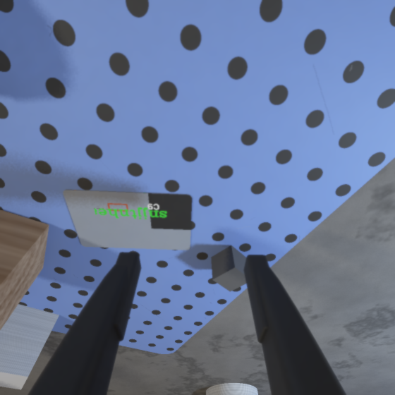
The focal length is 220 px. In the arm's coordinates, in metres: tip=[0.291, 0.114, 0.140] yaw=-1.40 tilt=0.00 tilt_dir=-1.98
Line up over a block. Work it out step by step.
Block: pixel (22, 343)
Where the gripper would land: (194, 204)
Error right in the picture ≈ -0.157 m
Error up in the picture ≈ -0.143 m
Picture right, in the arm's axes = (cos(yaw), sin(yaw)) = (cos(-1.40), sin(-1.40)) = (0.170, -0.985)
Picture up, in the arm's axes = (-sin(yaw), cos(yaw)) = (0.985, 0.170)
Move = error right × picture right + error up × picture up = -0.157 × (0.170, -0.985) + (-0.143) × (0.985, 0.170) = (-0.168, 0.130) m
Target = tip + move = (0.291, 0.114) + (-0.168, 0.130) = (0.123, 0.244) m
Distance to move = √((-0.168)² + 0.130²) = 0.212 m
Already lined up (within 0.02 m)? 0.212 ≥ 0.02, so no
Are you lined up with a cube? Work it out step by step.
Cube: pixel (228, 268)
Where the gripper would land: (194, 204)
Error right in the picture ≈ 0.027 m
Error up in the picture ≈ -0.044 m
Picture right, in the arm's axes = (cos(yaw), sin(yaw)) = (cos(-1.40), sin(-1.40)) = (0.170, -0.985)
Picture up, in the arm's axes = (-sin(yaw), cos(yaw)) = (0.985, 0.170)
Move = error right × picture right + error up × picture up = 0.027 × (0.170, -0.985) + (-0.044) × (0.985, 0.170) = (-0.039, -0.034) m
Target = tip + move = (0.291, 0.114) + (-0.039, -0.034) = (0.252, 0.080) m
Distance to move = √((-0.039)² + (-0.034)²) = 0.052 m
Lined up (within 0.02 m)? 0.052 ≥ 0.02, so no
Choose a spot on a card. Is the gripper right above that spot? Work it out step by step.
Card: pixel (131, 219)
Where the gripper would land: (194, 204)
Error right in the picture ≈ -0.045 m
Error up in the picture ≈ -0.015 m
Picture right, in the arm's axes = (cos(yaw), sin(yaw)) = (cos(-1.40), sin(-1.40)) = (0.170, -0.985)
Picture up, in the arm's axes = (-sin(yaw), cos(yaw)) = (0.985, 0.170)
Move = error right × picture right + error up × picture up = -0.045 × (0.170, -0.985) + (-0.015) × (0.985, 0.170) = (-0.022, 0.042) m
Target = tip + move = (0.291, 0.114) + (-0.022, 0.042) = (0.269, 0.156) m
Distance to move = √((-0.022)² + 0.042²) = 0.047 m
Lined up (within 0.02 m)? 0.047 ≥ 0.02, so no
